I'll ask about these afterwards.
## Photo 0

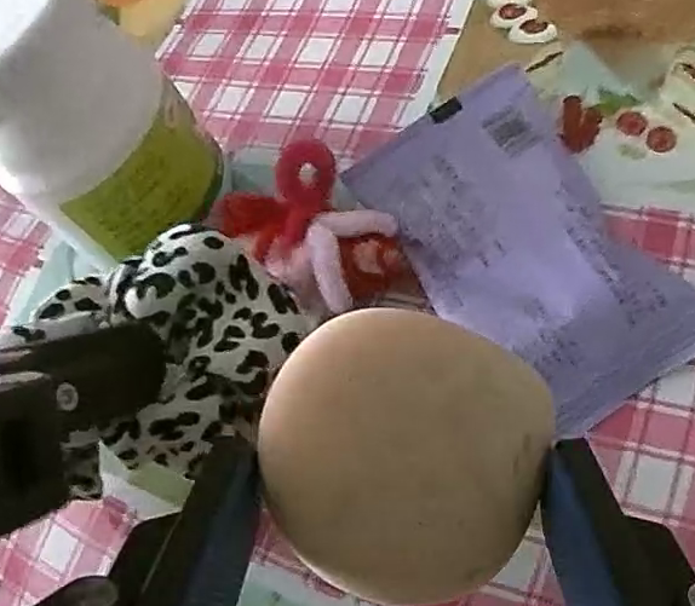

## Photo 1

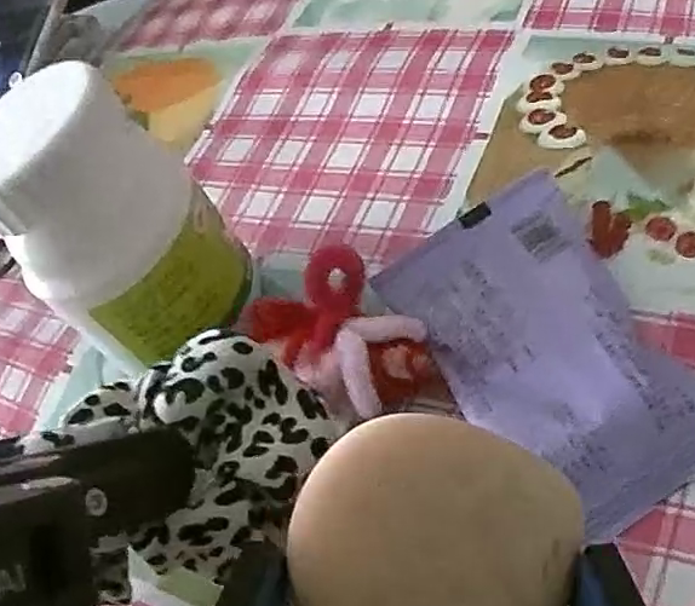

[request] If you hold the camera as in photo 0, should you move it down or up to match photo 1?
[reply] up
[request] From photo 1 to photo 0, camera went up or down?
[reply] down
